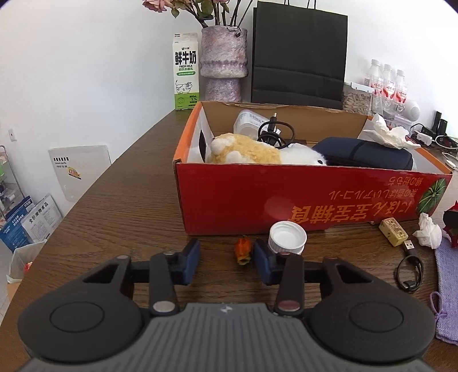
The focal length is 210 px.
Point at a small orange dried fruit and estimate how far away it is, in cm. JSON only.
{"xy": [243, 252], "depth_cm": 15.7}
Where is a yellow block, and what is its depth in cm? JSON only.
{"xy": [393, 231], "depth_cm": 16.8}
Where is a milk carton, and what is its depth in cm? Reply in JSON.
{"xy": [186, 71], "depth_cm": 52.8}
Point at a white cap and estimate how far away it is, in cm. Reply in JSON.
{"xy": [287, 237], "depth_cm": 16.0}
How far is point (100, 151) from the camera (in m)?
0.80
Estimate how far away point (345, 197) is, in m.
0.16
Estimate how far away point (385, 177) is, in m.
0.15
